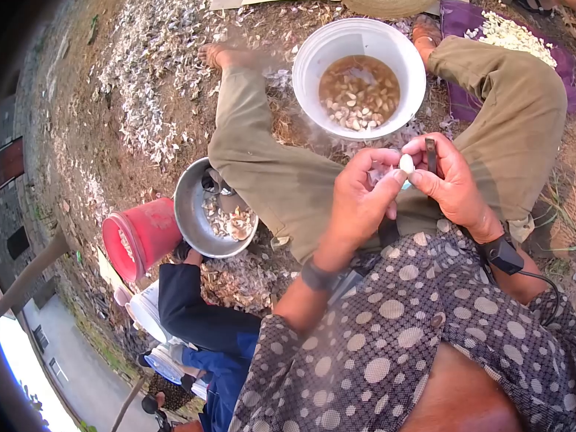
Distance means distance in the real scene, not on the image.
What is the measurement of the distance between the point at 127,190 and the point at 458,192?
1.576 metres

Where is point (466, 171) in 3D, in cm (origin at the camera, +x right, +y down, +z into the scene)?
(20.6, -5.5, 20.5)

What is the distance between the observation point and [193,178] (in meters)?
0.863

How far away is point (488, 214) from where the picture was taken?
0.212 metres

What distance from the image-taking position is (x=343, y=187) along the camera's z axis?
267 mm

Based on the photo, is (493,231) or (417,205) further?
(417,205)

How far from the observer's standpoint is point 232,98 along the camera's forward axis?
0.552m

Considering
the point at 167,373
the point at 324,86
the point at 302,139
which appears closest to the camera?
the point at 324,86

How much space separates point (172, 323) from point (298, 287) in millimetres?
563

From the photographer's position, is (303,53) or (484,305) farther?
(303,53)

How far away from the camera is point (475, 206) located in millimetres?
209

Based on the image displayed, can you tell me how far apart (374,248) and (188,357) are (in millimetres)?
866

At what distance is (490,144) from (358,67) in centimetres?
45.2

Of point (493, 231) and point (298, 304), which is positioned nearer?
point (493, 231)

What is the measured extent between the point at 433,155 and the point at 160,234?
1048 millimetres

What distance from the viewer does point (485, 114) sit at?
10.09 inches

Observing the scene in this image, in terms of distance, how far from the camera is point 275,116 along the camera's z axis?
0.771m

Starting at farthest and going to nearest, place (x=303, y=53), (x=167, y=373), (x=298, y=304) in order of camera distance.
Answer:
(x=167, y=373) > (x=303, y=53) > (x=298, y=304)

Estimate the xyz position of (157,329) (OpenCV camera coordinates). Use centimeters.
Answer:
(-75.1, 60.1, 99.1)

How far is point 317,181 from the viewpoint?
43.4 cm

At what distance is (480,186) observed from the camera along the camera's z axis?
0.265m

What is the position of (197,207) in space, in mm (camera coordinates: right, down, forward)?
(-388, -37, 914)

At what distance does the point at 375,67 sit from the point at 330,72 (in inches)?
5.26
